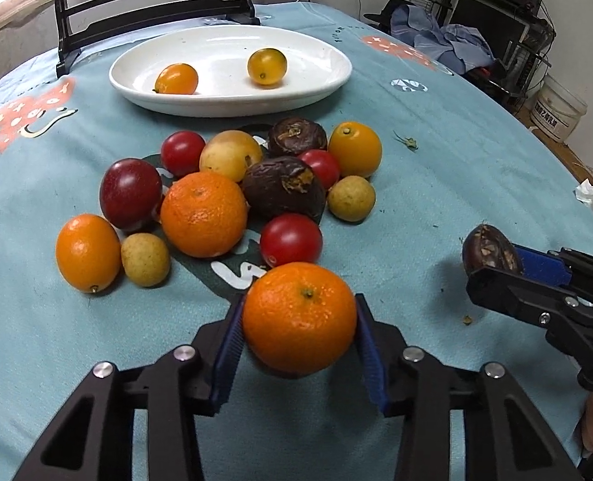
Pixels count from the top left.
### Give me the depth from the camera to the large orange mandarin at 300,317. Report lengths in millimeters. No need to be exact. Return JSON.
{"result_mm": 93}

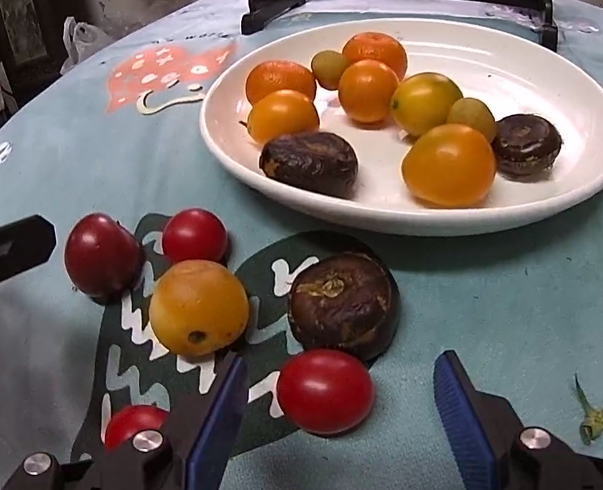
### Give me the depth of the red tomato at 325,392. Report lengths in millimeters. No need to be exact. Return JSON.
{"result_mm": 117}

